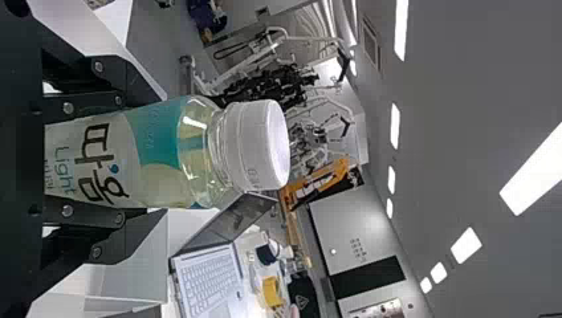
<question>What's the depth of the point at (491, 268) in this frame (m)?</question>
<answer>Around 3.55 metres.</answer>
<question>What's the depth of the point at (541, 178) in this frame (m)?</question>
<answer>Around 2.27 metres.</answer>
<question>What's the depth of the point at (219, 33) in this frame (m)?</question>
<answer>Around 4.68 metres.</answer>
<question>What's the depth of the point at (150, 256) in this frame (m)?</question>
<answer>Around 0.35 metres.</answer>
